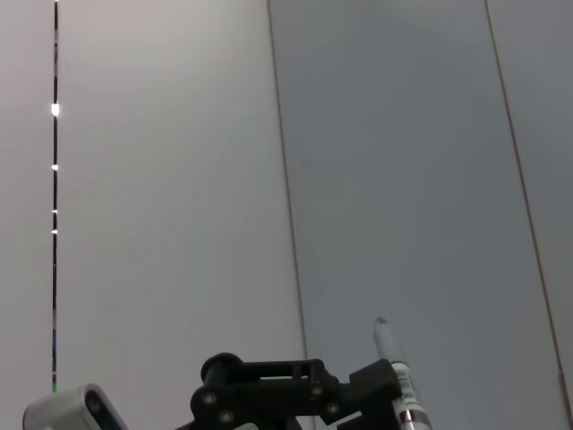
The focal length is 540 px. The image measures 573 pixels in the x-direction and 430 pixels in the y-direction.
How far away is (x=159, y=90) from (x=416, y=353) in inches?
22.01

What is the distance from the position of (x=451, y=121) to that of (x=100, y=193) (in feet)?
1.609

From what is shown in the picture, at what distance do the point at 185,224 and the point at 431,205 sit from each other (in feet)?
1.225

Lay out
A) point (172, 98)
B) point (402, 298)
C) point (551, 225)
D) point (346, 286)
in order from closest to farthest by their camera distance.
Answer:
point (551, 225) < point (402, 298) < point (346, 286) < point (172, 98)

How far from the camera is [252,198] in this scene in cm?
87.9

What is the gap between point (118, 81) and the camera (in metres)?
0.846

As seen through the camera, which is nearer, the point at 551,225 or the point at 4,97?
the point at 551,225

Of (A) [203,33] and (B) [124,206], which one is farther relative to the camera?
(A) [203,33]

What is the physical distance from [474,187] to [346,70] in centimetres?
29.7

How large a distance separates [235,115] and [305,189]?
18.0 centimetres

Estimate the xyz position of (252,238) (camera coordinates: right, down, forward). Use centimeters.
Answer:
(-6.3, 3.6, 85.8)

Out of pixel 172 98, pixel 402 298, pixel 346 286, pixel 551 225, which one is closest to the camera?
pixel 551 225

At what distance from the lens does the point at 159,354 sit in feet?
2.472

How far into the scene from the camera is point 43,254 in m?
0.725

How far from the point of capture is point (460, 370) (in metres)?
0.593

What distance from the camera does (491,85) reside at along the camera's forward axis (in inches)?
22.90

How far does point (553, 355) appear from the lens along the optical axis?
1.662ft

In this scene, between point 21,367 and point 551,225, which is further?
point 21,367

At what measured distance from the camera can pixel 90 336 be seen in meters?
0.723

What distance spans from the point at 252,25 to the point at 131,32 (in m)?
0.219

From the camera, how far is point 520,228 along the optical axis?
0.543 m

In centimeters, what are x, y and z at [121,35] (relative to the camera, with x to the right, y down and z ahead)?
(-27.3, -28.8, 87.2)

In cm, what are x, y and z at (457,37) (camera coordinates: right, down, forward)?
(18.8, -20.5, 62.6)
